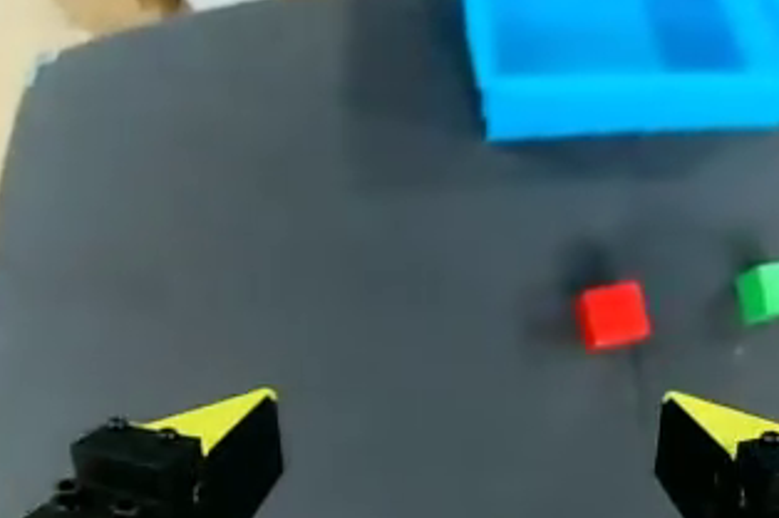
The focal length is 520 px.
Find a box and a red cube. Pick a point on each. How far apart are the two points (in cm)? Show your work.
Box: pixel (633, 45), depth ≈ 36.0 cm
Red cube: pixel (616, 316), depth ≈ 26.4 cm
Offset across the image ≈ 18.2 cm
Depth offset = 36.0 - 26.4 = 9.6 cm
Distance = sqrt(offset across the image^2 + depth offset^2) = sqrt(18.2^2 + 9.6^2) = 20.6 cm
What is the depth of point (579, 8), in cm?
37.1
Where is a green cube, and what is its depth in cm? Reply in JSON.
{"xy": [770, 291], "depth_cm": 26.9}
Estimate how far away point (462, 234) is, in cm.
30.9
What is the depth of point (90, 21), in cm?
115.6
